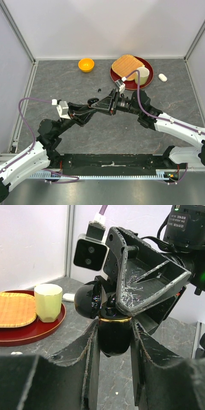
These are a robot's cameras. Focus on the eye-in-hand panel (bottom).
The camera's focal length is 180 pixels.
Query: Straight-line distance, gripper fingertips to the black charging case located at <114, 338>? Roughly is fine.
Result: 30mm
